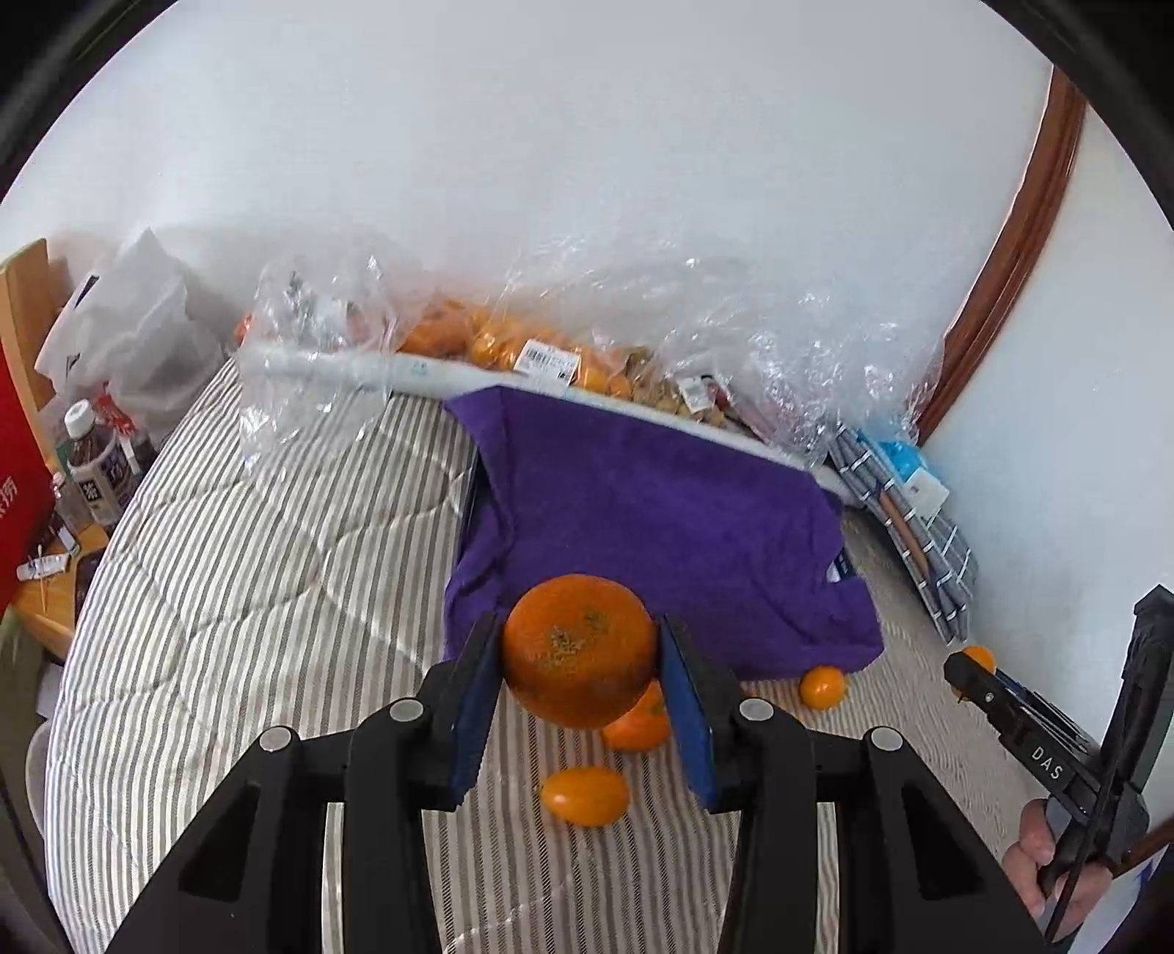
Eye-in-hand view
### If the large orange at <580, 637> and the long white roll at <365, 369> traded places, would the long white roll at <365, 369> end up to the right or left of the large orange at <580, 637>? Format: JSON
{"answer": "right"}

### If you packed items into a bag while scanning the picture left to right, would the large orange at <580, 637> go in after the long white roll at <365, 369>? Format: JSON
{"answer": "yes"}

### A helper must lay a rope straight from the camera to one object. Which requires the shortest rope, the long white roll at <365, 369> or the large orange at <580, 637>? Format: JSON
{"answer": "the large orange"}

